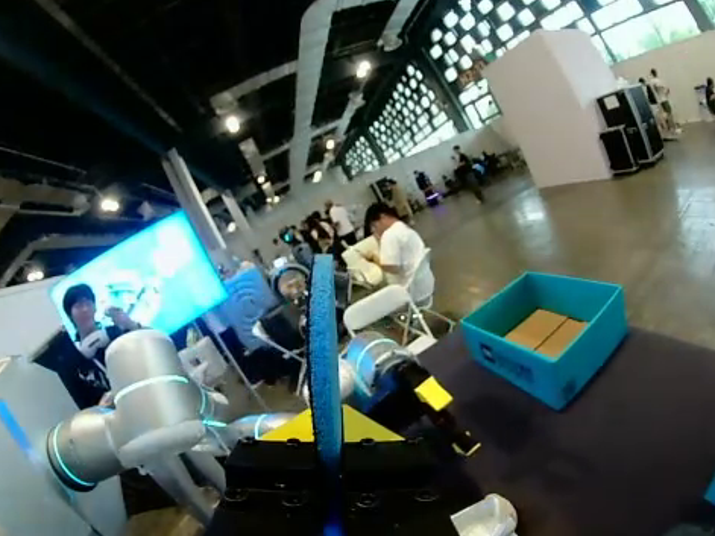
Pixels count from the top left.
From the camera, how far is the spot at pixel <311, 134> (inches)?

290.0

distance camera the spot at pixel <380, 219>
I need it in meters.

2.595

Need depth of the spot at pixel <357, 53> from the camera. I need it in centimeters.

579.8

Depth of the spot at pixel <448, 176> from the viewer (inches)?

294.2

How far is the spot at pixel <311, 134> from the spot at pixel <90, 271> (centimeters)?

683.7

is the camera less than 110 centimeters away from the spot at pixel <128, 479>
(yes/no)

no

